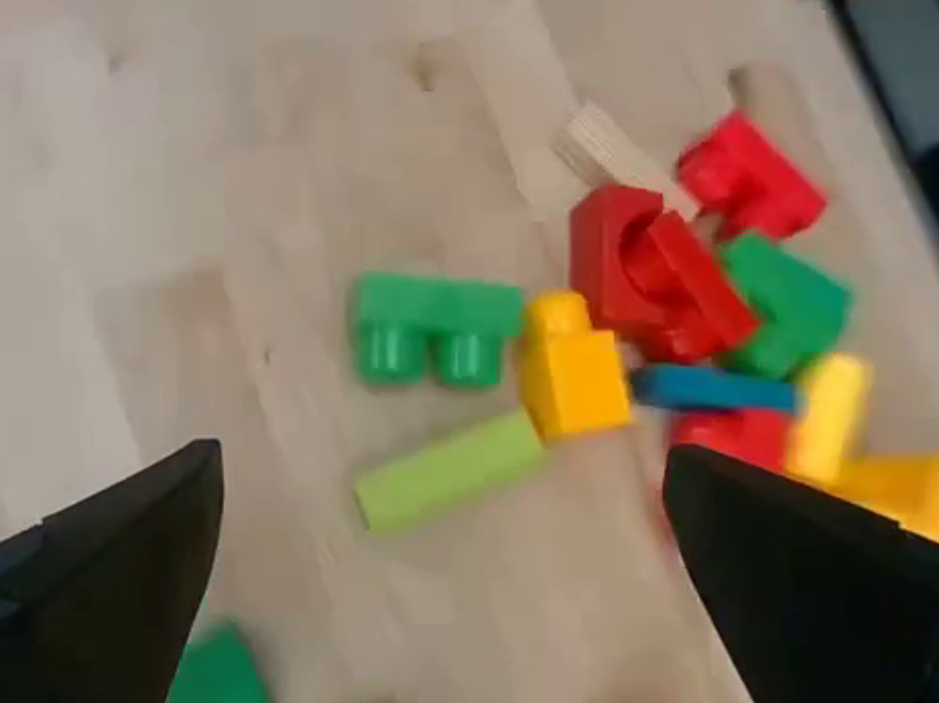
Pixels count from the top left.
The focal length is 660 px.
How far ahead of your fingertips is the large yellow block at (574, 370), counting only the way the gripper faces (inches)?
Around 5.6 inches forward.
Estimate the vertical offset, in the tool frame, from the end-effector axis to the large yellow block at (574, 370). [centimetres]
Shift 3.3 centimetres down.
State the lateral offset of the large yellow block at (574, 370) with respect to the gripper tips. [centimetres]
It's 6.0 centimetres to the right.
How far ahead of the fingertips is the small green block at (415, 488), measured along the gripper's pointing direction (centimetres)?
About 11.5 centimetres, forward only.
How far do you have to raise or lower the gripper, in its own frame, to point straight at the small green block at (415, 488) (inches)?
Shift 2.7 inches down.
